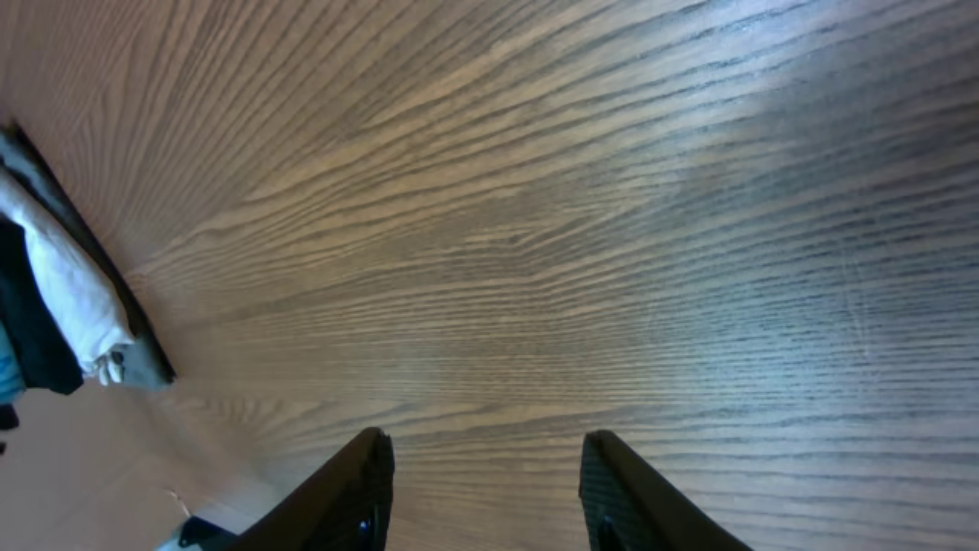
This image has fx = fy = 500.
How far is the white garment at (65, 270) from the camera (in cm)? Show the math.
Actual size ≈ 5.6 cm
Opposite edges: (39, 286), (89, 258)
Size in pixels = √((89 - 39)² + (286 - 258)²) = 57 px
Distance = focal length · actual size / size in pixels = 500 · 5.6 / 57 = 49.1 cm
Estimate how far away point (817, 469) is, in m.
0.19
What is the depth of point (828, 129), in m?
0.14
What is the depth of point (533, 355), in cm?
24.6
